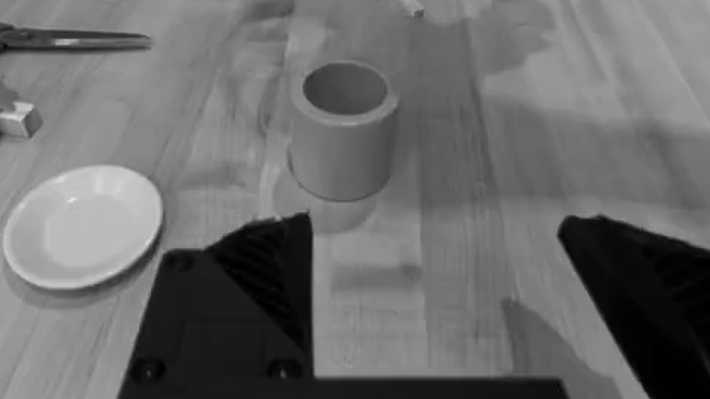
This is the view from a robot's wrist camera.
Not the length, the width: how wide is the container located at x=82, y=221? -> 78 millimeters, roughly.
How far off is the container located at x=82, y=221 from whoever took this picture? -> Depth: 287 millimeters.
